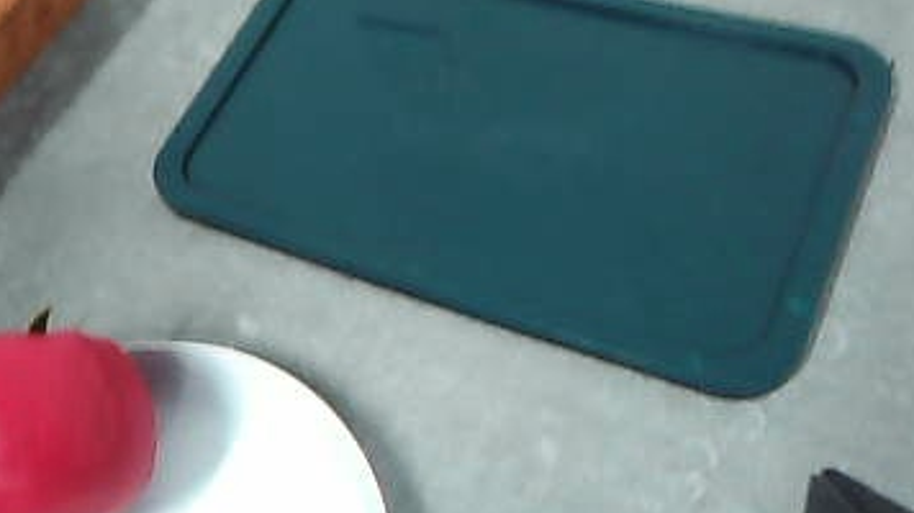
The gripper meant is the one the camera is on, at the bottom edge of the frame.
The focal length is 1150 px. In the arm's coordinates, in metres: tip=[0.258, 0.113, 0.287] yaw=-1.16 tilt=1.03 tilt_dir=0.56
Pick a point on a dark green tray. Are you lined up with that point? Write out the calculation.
Dark green tray: at (537, 157)
Going straight down, the gripper lands: below the image
Offset right in the image: about 0.008 m
Offset up in the image: about 0.248 m
Image right, in the arm's axes = (cos(yaw), sin(yaw)) = (cos(-1.16), sin(-1.16)) = (0.399, -0.917)
Image up, in the arm's axes = (-sin(yaw), cos(yaw)) = (0.917, 0.399)
Move = offset right * image right + offset up * image up = 0.008 * (0.399, -0.917) + 0.248 * (0.917, 0.399) = (0.231, 0.092) m
Goal = tip + move = (0.258, 0.113) + (0.231, 0.092) = (0.489, 0.205) m
Distance to move = sqrt(0.231^2 + 0.092^2) = 0.249 m
Lined up (within 0.02 m)? 0.249 >= 0.02, so no
